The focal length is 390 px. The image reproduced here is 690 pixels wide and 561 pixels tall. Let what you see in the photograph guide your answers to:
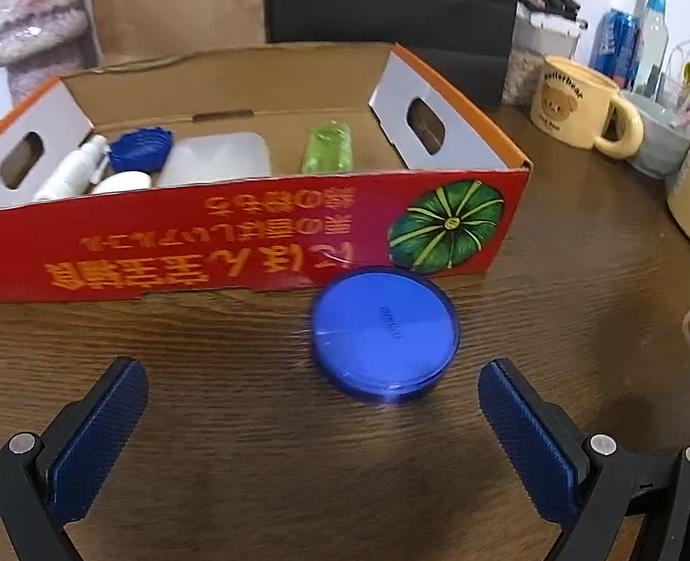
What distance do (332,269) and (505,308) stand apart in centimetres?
9.5

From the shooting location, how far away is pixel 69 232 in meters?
0.138

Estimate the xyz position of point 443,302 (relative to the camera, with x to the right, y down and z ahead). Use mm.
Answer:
(46, 11, 178)

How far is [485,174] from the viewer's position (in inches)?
6.25

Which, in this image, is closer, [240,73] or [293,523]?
[293,523]

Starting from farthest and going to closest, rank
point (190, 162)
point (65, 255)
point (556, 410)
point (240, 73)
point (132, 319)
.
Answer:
1. point (240, 73)
2. point (190, 162)
3. point (132, 319)
4. point (65, 255)
5. point (556, 410)

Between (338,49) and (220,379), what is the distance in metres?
0.289

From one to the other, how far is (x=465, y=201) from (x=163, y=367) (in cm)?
15.4

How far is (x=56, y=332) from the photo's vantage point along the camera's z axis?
0.162 metres

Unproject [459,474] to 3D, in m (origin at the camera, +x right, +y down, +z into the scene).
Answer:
(0.047, 0.077, 0.138)

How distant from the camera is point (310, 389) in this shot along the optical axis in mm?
161

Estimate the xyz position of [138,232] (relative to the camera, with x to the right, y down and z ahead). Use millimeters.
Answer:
(-86, -19, 147)

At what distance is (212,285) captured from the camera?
182 mm

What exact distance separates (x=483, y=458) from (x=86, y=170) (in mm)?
299

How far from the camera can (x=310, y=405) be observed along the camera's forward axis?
0.156 m

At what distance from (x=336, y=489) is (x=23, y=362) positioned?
6.41 inches

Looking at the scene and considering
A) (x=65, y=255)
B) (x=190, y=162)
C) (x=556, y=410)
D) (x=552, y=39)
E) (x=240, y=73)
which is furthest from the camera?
(x=552, y=39)

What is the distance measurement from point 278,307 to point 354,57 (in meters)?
0.248

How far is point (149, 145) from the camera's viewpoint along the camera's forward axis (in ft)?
0.831

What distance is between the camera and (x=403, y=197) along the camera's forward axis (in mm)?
160

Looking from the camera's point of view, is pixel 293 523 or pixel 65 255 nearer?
pixel 293 523

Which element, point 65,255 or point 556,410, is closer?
point 556,410

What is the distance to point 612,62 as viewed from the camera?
1.404 ft
